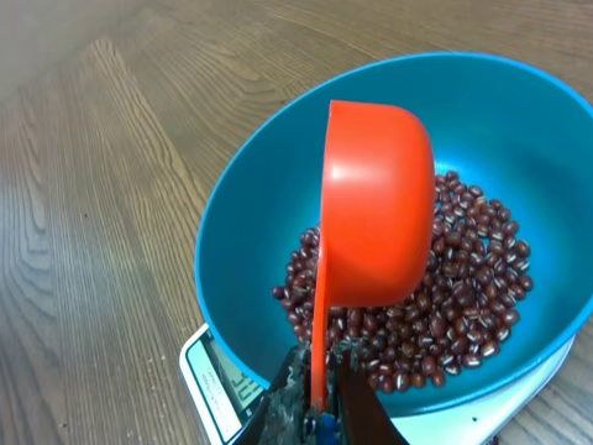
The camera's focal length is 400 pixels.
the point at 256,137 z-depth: 0.210 meters
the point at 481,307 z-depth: 0.170 meters
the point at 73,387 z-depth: 0.304 meters
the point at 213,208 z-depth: 0.193 meters
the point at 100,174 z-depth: 0.467 meters
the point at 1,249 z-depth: 0.462 meters
